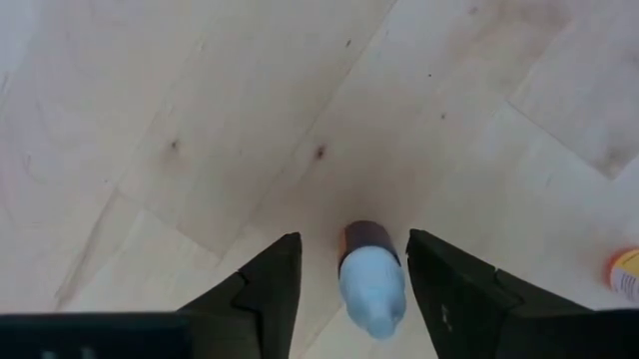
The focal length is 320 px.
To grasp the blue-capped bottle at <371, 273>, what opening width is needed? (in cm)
About 1.8 cm.
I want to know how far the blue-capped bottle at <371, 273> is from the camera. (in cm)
About 8.5 cm.
